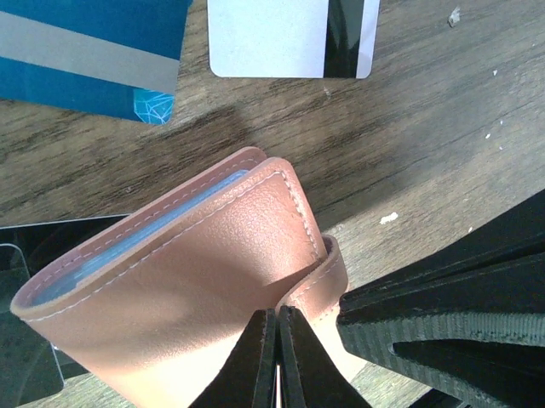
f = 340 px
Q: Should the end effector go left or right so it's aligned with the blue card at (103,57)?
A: left
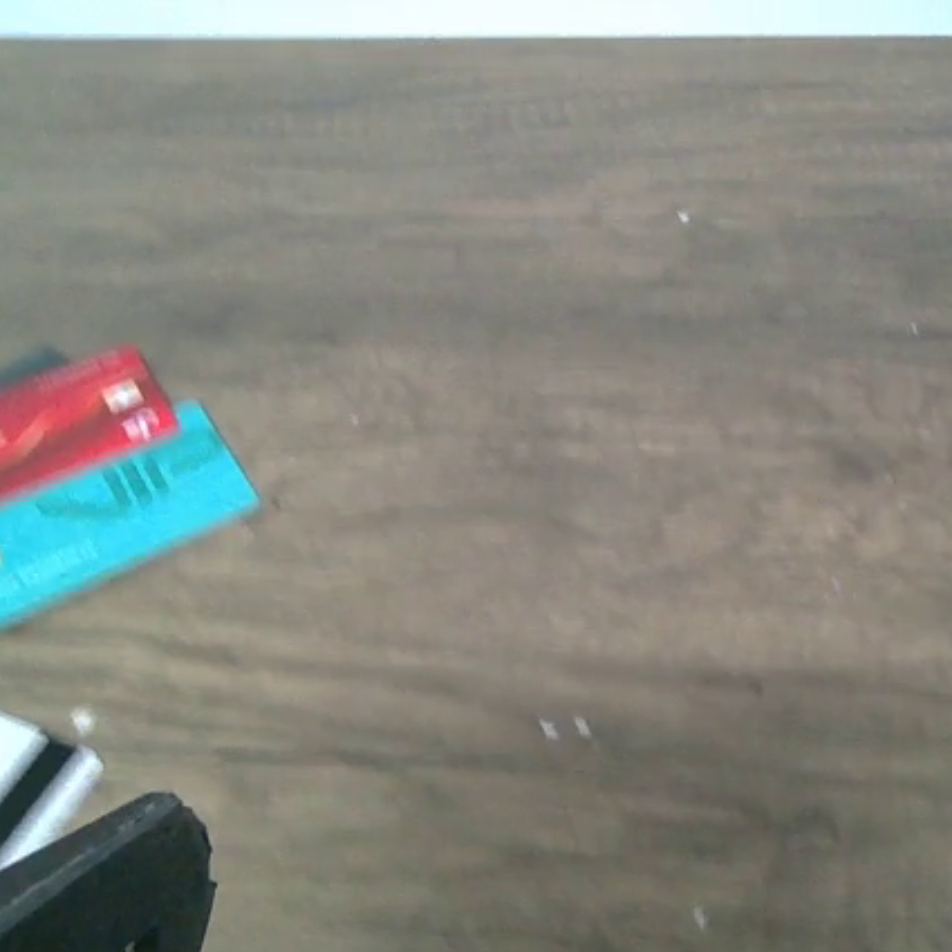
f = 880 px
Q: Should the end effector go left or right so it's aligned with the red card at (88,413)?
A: left
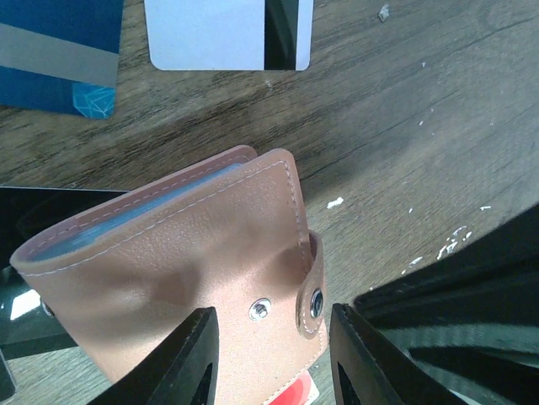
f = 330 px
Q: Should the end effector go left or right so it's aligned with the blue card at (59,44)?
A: left
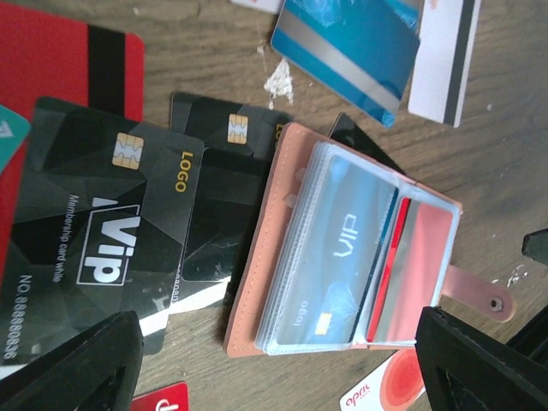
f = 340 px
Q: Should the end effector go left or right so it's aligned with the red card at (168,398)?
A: left
